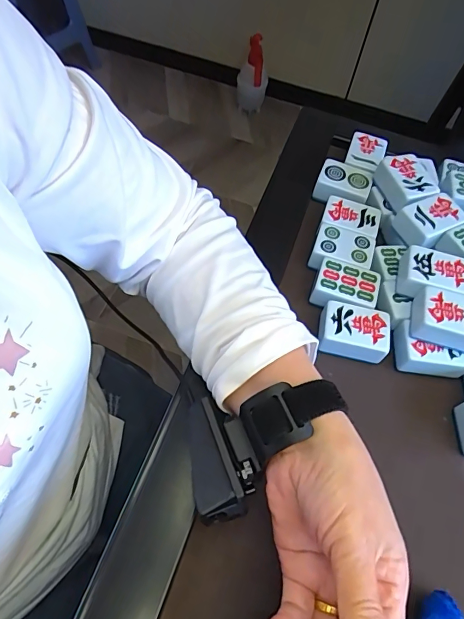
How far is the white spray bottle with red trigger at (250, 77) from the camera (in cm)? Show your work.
Edge pixels: (253, 34), (253, 112)
Physical size ≈ 28.1 cm
Size in pixels = 112 - 34 = 78 px
Focal length ≈ 420 px
Distance from the camera = focal length * physical size / size in pixels = 420 * 28.1 / 78 = 151.3 cm
